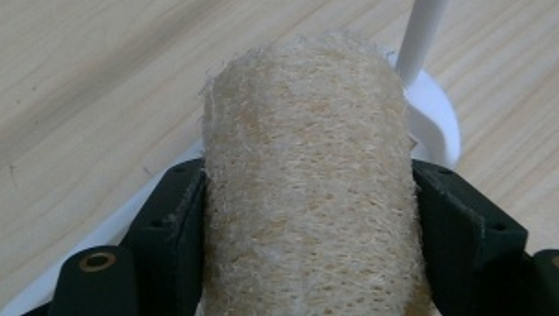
Question: camera to pixel (102, 63) distance pls
Answer: 16.0 cm

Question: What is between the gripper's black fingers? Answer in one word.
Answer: Loofah

Question: Is it the case that pixel (37, 39) lies farther from the camera than pixel (278, 189)? Return a boolean.
Answer: true

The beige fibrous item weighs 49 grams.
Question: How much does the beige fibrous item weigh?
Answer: It weighs 49 grams.

Question: In this picture, how far from the camera is pixel (337, 189)?
Answer: 6.6 cm

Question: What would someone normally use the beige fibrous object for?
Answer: It is normally used for scrubbing, such as washing skin or cleaning dishes.

Question: what is distance of the loofah roll near (310, 220) to the camera
Answer: 6.4 cm

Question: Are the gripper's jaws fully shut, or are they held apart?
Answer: The jaws are held apart, with an object between them.

